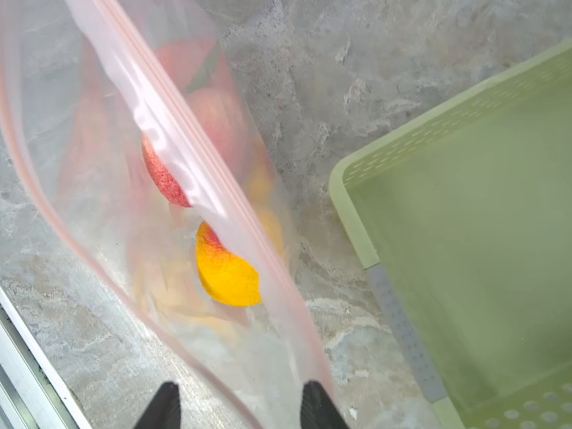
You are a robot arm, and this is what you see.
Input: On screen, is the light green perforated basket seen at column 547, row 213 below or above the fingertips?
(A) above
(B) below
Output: A
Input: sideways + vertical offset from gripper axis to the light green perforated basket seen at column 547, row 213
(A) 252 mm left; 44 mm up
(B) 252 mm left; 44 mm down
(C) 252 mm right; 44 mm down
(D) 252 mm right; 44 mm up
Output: C
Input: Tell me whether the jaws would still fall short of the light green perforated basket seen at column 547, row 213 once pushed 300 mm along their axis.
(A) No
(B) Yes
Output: A
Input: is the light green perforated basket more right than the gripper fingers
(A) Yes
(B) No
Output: A
